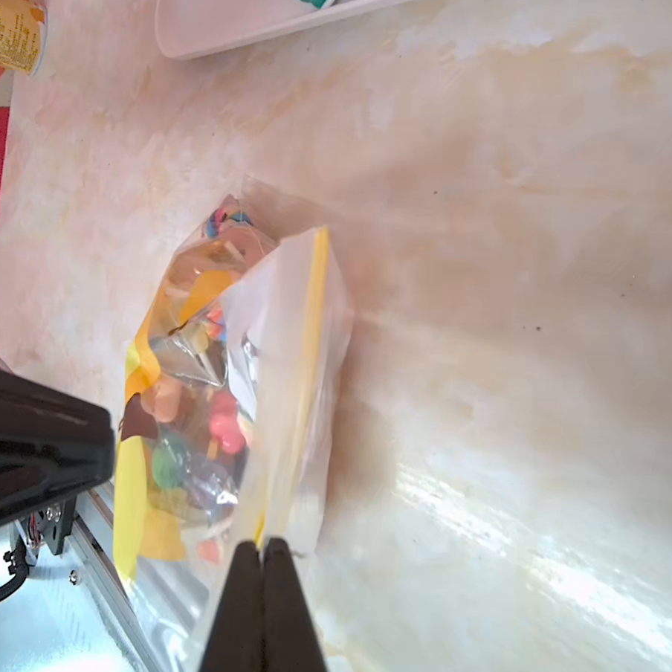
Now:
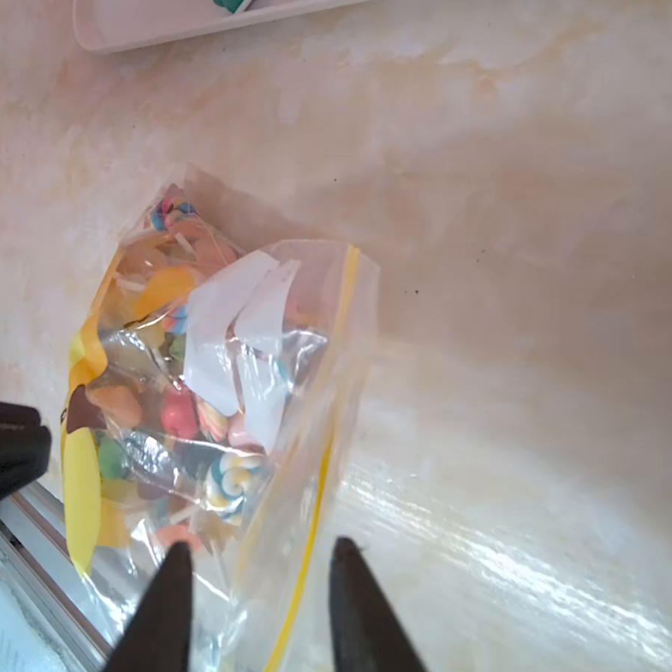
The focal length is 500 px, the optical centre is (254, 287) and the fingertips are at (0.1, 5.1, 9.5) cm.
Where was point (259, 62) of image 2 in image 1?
[348, 60]
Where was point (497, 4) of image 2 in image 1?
out of view
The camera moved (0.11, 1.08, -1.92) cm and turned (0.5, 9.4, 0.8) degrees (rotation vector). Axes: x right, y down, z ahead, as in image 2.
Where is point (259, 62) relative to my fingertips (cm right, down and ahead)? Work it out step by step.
In image 1: (348, 60)
Lens distortion: small
With the camera's turn undone = (348, 60) rotated by (-0.5, -9.4, -0.8) degrees = (262, 68)
Disparity in y = 68 - 62 = 6 px, too small to triangulate
Depth by eye ≈ 24.6 cm
Right of the camera ≈ 0.2 cm
Down from the camera ≈ -10.3 cm
Offset = (right, down, depth) - fingertips = (0.2, -10.3, 24.6) - (0.1, 5.1, 9.5) = (0.1, -15.4, 15.1) cm
Between the fingers? no
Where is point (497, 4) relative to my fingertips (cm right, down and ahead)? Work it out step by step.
In image 1: out of view, so can't triangulate
Depth by eye ≈ 17.7 cm
Right of the camera ≈ 8.6 cm
Down from the camera ≈ -9.3 cm
Offset = (right, down, depth) - fingertips = (8.6, -9.3, 17.7) - (0.1, 5.1, 9.5) = (8.5, -14.4, 8.2) cm
Between the fingers? no
